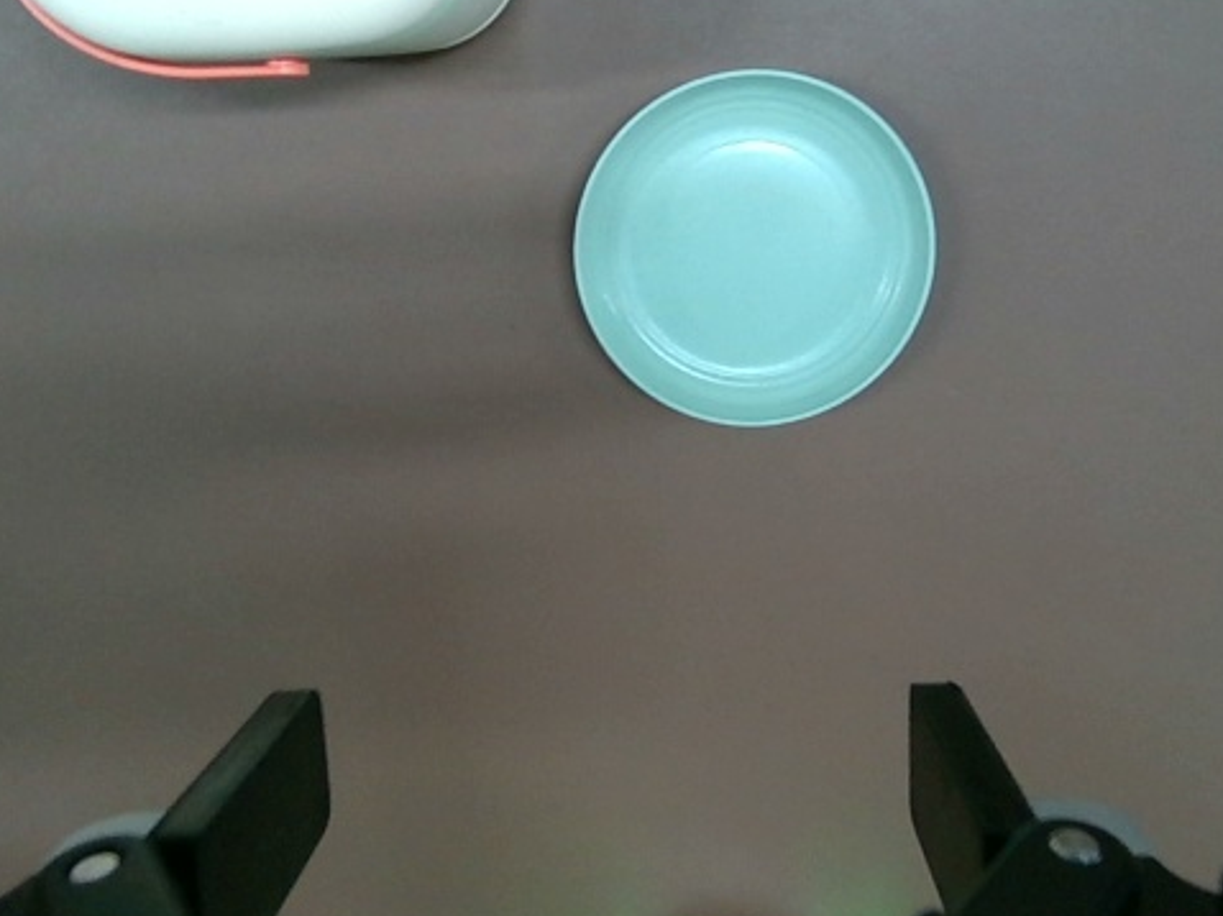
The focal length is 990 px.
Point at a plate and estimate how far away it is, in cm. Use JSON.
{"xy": [756, 221], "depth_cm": 55.3}
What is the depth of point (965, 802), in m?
0.108
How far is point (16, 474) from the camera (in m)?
0.598
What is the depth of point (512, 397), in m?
0.586
